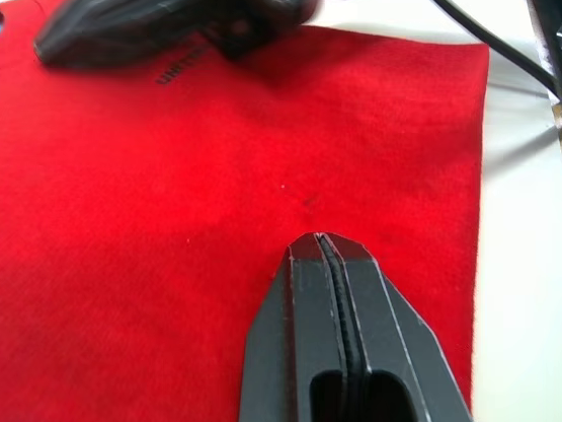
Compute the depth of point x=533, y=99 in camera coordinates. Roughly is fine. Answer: Maybe 18 centimetres.
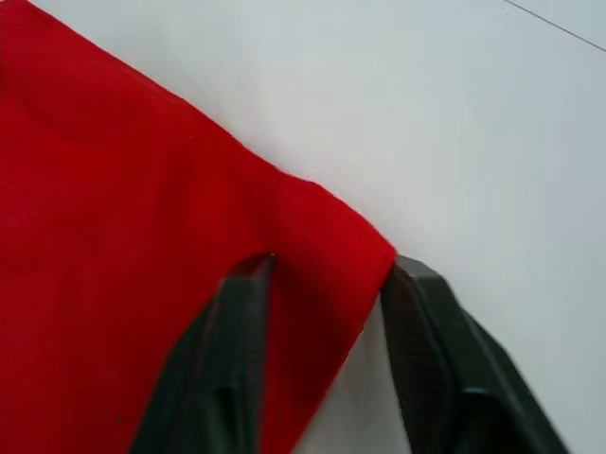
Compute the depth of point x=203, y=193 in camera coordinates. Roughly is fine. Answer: Maybe 11 centimetres.
